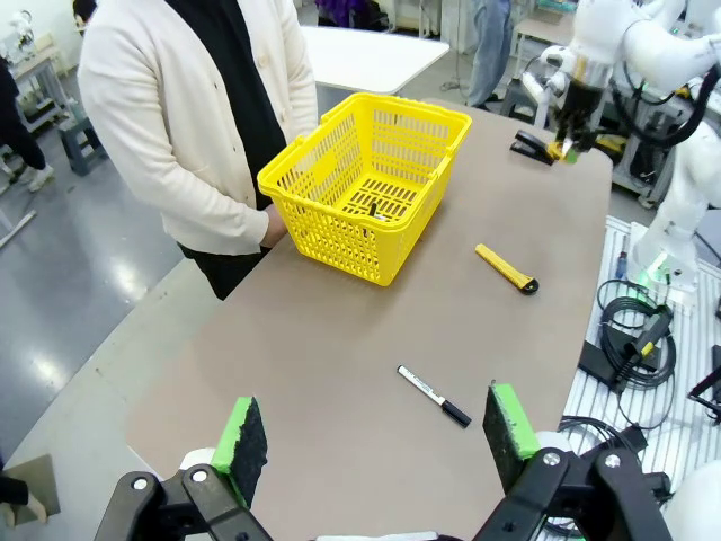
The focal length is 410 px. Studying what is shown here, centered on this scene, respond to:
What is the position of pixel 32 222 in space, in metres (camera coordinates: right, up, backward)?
(-2.442, 0.392, -2.335)

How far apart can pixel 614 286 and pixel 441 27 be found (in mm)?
3966

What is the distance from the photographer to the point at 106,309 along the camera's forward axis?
184.0 centimetres

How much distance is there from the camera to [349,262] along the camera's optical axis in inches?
27.17

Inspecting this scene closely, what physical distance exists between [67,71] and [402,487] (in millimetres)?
5414

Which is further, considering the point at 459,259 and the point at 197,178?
the point at 459,259

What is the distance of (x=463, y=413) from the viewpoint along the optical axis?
1.853 ft

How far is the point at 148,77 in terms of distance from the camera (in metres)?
0.50

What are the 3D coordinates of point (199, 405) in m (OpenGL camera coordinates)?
(-0.249, -0.204, -0.586)

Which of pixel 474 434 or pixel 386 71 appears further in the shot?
pixel 386 71

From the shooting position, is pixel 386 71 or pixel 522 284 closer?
pixel 522 284

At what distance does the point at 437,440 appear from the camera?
1.780ft

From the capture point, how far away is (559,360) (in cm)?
60.7

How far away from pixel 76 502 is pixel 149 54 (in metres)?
1.68

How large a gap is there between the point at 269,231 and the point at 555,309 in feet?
1.85

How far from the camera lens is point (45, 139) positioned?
3.15 meters

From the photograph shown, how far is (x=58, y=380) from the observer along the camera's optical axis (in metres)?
1.57
